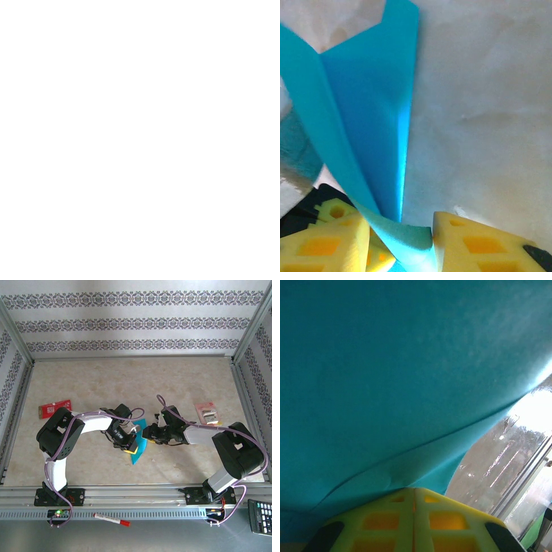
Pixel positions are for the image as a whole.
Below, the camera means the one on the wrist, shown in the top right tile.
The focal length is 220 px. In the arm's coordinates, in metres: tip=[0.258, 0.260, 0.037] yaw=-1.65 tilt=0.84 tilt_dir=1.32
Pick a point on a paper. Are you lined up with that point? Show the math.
Paper: pixel (372, 102)
Spot straight below the gripper: (442, 197)
Gap right in the picture: about -0.034 m
Gap up in the picture: about 0.045 m
Picture right, in the arm's axes = (cos(yaw), sin(yaw)) = (cos(-1.65), sin(-1.65)) = (-0.079, -0.997)
Picture up, in the arm's axes = (-sin(yaw), cos(yaw)) = (0.997, -0.079)
Move = gap right * picture right + gap up * picture up = -0.034 * (-0.079, -0.997) + 0.045 * (0.997, -0.079) = (0.048, 0.030) m
New position = tip + move = (0.258, 0.260) + (0.048, 0.030) = (0.306, 0.290) m
Distance to move = sqrt(0.048^2 + 0.030^2) = 0.057 m
Lined up (within 0.02 m)? 0.057 >= 0.02, so no
